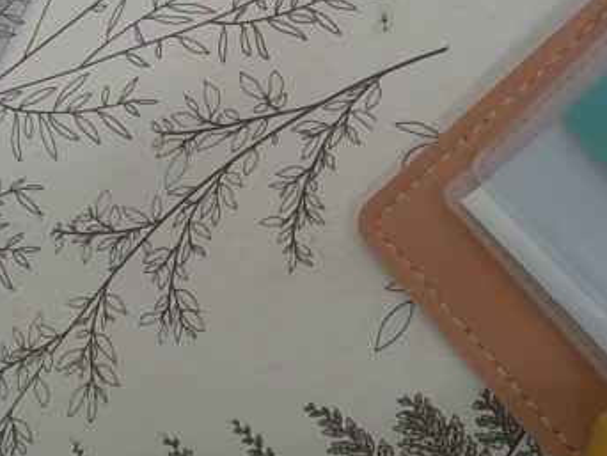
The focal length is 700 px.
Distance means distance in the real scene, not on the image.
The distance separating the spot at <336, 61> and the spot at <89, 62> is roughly 49 millimeters.
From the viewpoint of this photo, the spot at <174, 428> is 119 millimeters away.
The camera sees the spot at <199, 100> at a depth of 126 millimeters.
